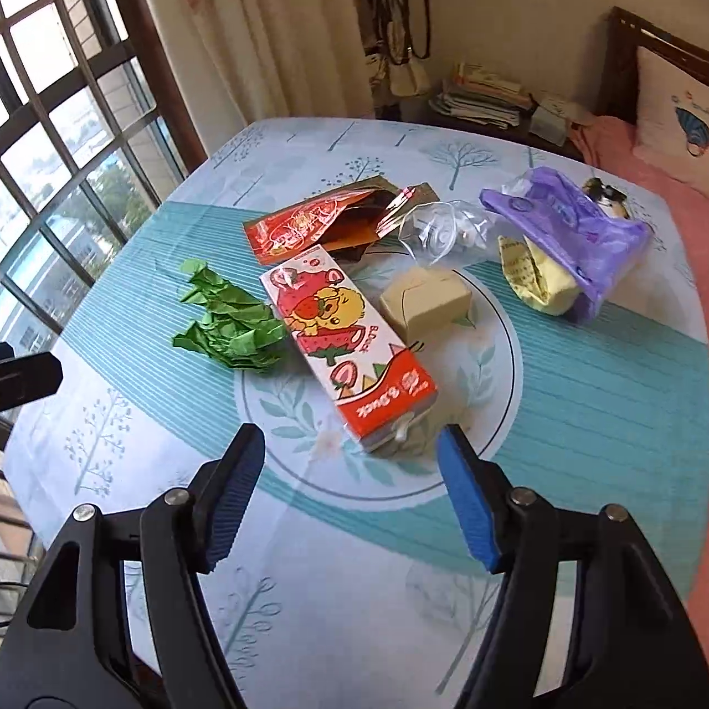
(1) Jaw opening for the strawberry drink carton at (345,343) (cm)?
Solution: 5.0cm
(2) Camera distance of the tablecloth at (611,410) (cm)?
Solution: 17.7cm
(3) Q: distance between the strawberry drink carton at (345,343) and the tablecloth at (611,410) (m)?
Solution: 0.185m
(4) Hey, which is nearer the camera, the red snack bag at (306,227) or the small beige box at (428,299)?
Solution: the small beige box
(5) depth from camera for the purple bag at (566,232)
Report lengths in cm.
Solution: 18.6cm
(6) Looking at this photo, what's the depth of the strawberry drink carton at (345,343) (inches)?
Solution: 7.4in
